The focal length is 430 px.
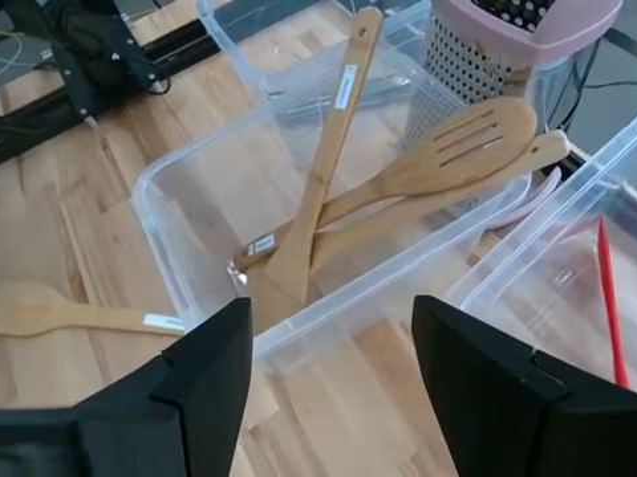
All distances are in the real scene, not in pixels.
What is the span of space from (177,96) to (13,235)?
11.34 inches

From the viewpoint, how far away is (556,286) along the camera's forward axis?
40.1cm

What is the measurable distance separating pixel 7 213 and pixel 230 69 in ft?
1.200

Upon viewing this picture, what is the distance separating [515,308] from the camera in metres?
0.397

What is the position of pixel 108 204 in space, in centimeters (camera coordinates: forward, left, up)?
(52.9, 26.6, 4.3)

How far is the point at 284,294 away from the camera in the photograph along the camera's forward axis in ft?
1.273

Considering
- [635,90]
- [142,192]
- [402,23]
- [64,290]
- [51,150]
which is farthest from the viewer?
[635,90]

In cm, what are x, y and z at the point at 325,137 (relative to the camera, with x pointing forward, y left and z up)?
(37.0, -0.6, 8.7)

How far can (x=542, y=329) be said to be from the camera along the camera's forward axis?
0.384 meters

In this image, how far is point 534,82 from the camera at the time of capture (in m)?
0.298

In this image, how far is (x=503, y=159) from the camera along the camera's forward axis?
289 millimetres

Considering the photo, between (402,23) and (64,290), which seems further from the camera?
(64,290)

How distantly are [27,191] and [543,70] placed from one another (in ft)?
2.005

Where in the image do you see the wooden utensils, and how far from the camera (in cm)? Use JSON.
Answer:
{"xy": [397, 187], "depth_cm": 33.5}

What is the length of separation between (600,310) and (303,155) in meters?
0.341

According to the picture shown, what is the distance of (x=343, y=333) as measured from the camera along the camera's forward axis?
0.394 m

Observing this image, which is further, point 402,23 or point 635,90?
point 635,90

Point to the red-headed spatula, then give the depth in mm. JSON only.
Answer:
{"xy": [609, 298], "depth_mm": 372}

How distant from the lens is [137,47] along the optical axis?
2.117 feet
